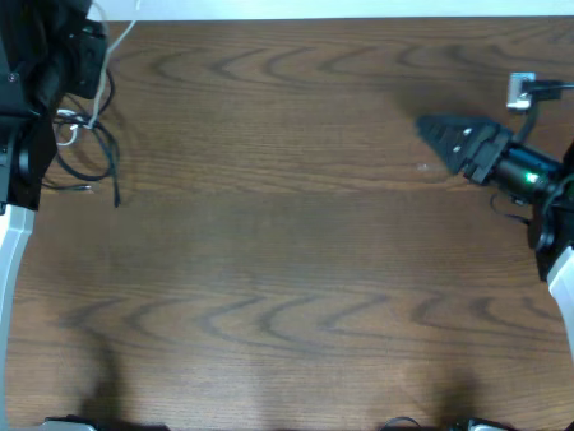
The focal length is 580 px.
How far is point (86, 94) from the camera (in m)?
0.561
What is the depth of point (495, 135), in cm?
62.2
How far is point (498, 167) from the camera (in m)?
0.643
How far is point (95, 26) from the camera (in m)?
0.531
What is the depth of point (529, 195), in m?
0.632
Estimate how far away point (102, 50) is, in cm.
52.8
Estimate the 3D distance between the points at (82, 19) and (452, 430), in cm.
61.8
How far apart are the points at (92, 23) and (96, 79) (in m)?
0.050
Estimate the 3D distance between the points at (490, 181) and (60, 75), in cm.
47.7
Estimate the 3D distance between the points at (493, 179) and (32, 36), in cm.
50.5
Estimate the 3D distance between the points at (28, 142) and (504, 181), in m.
0.507
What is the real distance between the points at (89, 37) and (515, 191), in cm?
47.6
